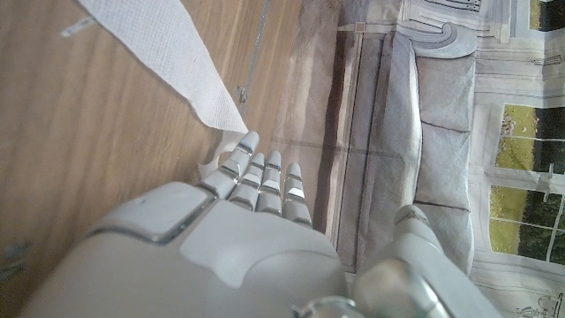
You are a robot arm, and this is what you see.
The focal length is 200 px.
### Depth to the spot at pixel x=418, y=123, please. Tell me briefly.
Relative to the camera, the spot at pixel x=418, y=123 sits at a depth of 49.0 cm.

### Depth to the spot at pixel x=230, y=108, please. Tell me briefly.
Relative to the camera, the spot at pixel x=230, y=108 sits at a depth of 20.8 cm.

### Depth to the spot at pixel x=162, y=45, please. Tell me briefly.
Relative to the camera, the spot at pixel x=162, y=45 sits at a depth of 12.6 cm.

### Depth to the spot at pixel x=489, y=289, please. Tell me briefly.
Relative to the camera, the spot at pixel x=489, y=289 sits at a depth of 46.4 cm.

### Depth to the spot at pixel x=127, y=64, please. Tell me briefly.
Relative to the camera, the spot at pixel x=127, y=64 sits at a depth of 10.7 cm.

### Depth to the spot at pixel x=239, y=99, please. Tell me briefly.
Relative to the camera, the spot at pixel x=239, y=99 sits at a depth of 26.9 cm.

